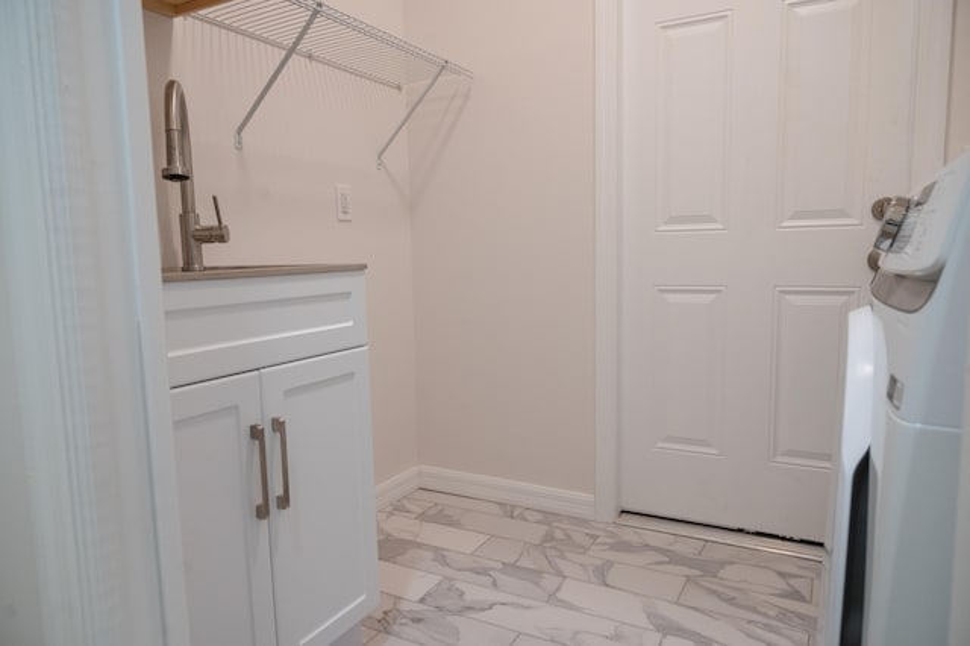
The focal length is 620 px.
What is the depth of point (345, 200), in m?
2.012
